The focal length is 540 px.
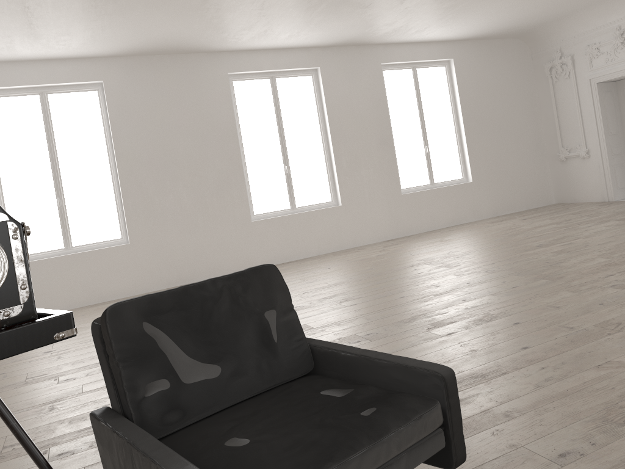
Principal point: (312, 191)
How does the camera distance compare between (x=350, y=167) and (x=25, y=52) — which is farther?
(x=350, y=167)

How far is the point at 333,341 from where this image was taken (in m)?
4.41

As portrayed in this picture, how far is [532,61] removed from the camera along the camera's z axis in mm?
12251

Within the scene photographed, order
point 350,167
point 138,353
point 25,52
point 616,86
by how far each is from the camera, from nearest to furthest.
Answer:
1. point 138,353
2. point 25,52
3. point 350,167
4. point 616,86

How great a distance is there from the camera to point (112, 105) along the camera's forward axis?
861cm

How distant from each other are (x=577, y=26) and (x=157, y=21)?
27.6 ft

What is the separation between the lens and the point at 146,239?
871 centimetres

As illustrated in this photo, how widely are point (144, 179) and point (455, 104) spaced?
660 centimetres

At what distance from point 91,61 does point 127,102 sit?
819mm

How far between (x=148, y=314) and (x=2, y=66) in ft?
24.8

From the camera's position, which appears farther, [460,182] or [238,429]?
[460,182]

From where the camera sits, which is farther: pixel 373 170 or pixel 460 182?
pixel 460 182

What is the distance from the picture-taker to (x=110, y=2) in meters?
6.45

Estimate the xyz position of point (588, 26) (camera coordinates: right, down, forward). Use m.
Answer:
(5.54, -3.30, 10.83)

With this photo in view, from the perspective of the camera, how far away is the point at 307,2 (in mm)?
7552

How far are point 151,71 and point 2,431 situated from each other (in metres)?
6.43

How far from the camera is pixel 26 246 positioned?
5.30 feet

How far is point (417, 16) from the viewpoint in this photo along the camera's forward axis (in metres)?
9.12

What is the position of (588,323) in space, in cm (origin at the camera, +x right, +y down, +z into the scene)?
(197, 94, 385)

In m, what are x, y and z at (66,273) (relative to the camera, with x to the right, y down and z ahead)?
(-3.74, 1.25, 8.22)

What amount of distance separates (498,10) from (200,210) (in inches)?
247

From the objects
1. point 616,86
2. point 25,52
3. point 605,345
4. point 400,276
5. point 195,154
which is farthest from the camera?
point 616,86

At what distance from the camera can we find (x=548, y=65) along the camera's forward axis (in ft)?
38.8
